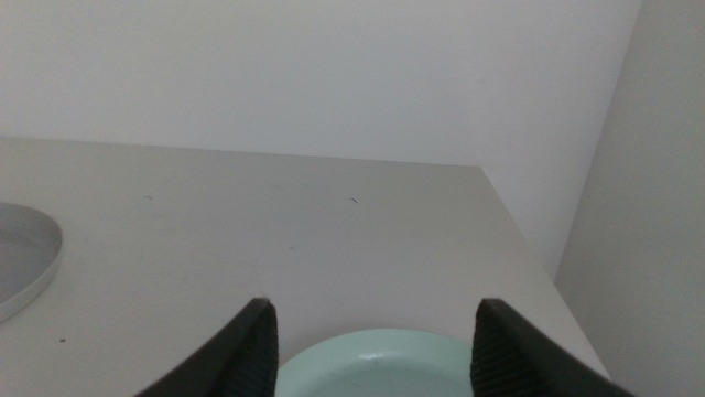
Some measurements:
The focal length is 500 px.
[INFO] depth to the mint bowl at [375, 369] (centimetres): 32.4
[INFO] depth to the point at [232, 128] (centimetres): 63.4
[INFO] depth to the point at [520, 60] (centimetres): 60.1
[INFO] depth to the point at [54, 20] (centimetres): 57.2
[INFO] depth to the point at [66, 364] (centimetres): 31.3
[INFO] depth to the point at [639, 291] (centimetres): 55.5
